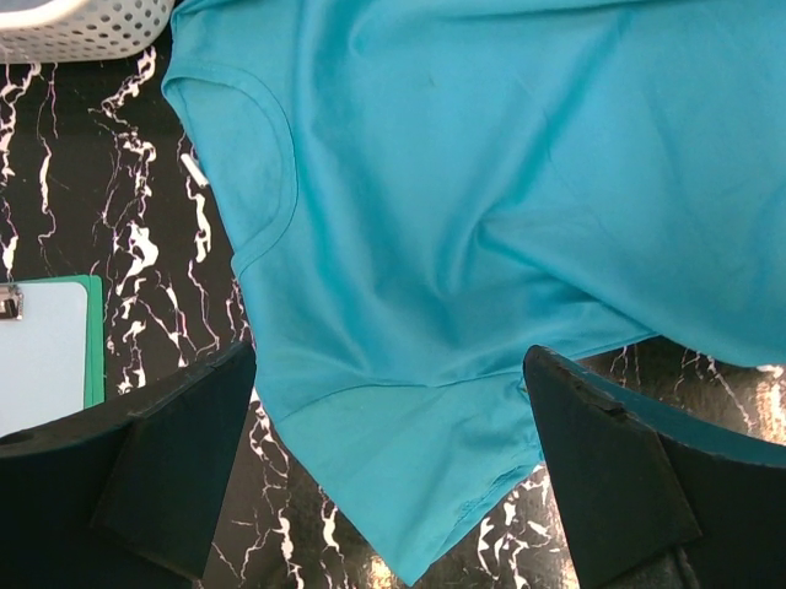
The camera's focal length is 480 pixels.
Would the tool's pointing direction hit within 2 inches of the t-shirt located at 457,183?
No.

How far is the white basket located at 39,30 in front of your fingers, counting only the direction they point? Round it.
Roughly 26 centimetres.

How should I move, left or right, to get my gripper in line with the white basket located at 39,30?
Left.

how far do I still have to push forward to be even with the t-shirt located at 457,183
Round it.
Roughly 19 centimetres.

